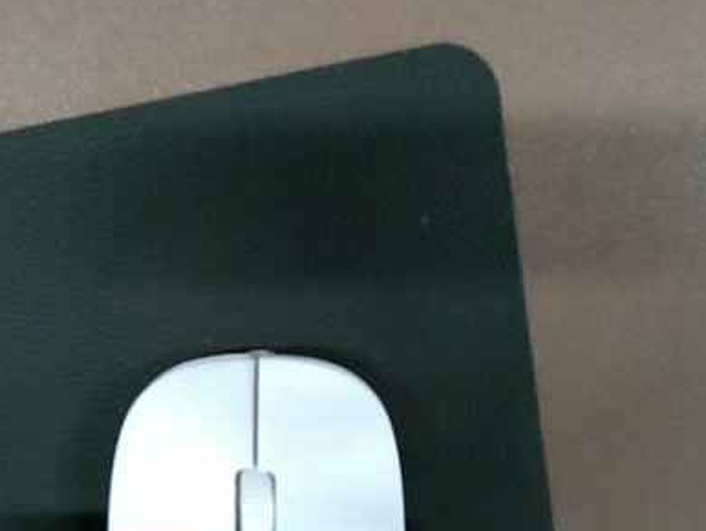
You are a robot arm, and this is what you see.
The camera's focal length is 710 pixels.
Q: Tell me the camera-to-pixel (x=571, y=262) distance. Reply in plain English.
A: About 0.150 m.
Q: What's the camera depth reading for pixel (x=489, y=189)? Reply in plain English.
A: Depth: 0.146 m.
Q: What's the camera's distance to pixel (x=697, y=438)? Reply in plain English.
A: It's 0.157 m away.
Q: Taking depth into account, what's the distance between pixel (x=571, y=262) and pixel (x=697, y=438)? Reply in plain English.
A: Best guess: 0.049 m.
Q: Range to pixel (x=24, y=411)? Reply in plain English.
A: I'd say 0.141 m.
